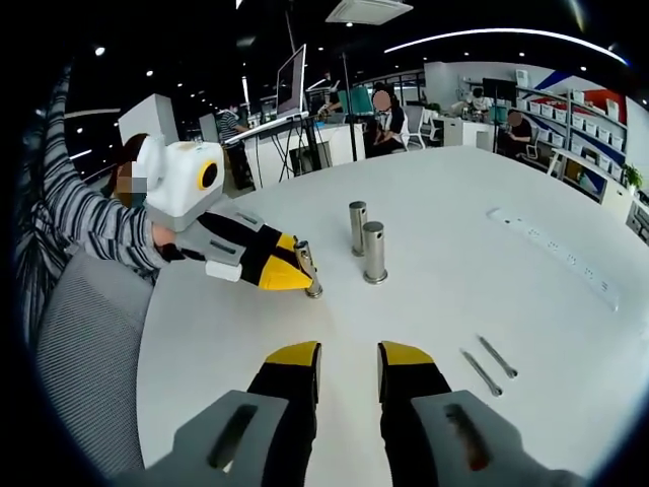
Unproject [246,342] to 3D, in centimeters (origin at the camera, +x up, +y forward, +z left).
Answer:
(-9.1, 18.1, 8.9)

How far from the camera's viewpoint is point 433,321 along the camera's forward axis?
0.17m

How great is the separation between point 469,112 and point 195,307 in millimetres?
4838

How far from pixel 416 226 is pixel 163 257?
0.33 metres

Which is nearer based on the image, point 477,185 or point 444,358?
point 444,358

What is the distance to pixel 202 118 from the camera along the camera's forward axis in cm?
313.1

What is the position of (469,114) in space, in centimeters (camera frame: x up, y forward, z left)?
(268.4, 304.6, -260.1)

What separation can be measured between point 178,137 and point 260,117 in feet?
5.95

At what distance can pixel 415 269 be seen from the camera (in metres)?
0.23

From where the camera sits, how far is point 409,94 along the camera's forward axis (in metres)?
4.18

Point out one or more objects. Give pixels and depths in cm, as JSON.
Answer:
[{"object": "desk monitor", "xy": [295, 82], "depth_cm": 53.3}]

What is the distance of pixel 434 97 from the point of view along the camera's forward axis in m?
3.94

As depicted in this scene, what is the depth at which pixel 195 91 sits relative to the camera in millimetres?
2736

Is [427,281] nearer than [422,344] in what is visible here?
No

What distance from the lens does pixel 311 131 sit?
0.76 meters

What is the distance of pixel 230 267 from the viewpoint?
16.1cm

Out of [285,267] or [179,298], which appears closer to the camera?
[285,267]

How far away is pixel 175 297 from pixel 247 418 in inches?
11.11
